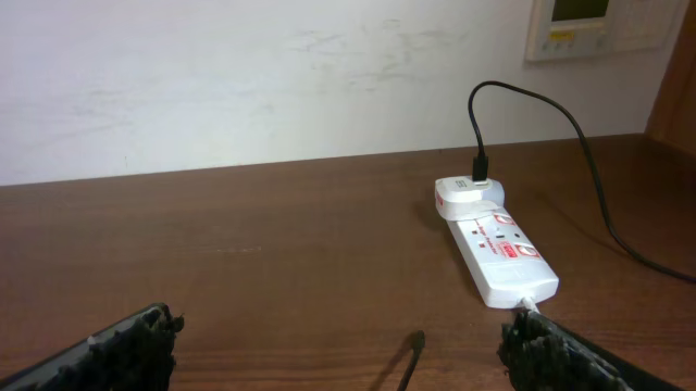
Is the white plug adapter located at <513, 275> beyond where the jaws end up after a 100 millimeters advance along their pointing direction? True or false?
True
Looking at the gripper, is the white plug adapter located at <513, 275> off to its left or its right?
The white plug adapter located at <513, 275>? right.
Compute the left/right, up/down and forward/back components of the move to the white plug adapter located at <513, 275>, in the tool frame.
It's 147 millimeters right, 121 millimeters down and 180 millimeters forward.
